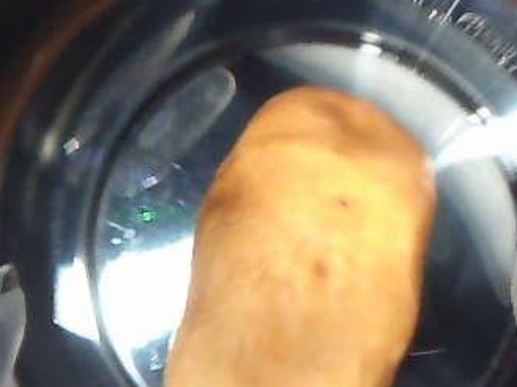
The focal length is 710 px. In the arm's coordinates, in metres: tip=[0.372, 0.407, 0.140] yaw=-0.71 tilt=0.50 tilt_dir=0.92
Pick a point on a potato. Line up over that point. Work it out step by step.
Potato: at (316, 219)
Going straight down, the gripper lands at: (275, 282)
Error right in the image: about 0.008 m
Error up in the image: about 0.014 m
Image right, in the arm's axes = (cos(yaw), sin(yaw)) = (cos(-0.71), sin(-0.71)) = (0.758, -0.652)
Image up, in the arm's axes = (-sin(yaw), cos(yaw)) = (0.652, 0.758)
Move = error right * image right + error up * image up = 0.008 * (0.758, -0.652) + 0.014 * (0.652, 0.758) = (0.015, 0.005) m
New position = tip + move = (0.372, 0.407) + (0.015, 0.005) = (0.387, 0.412) m
Length of the move = sqrt(0.015^2 + 0.005^2) = 0.016 m
Already lined up (within 0.02 m)? 0.016 < 0.02, so yes
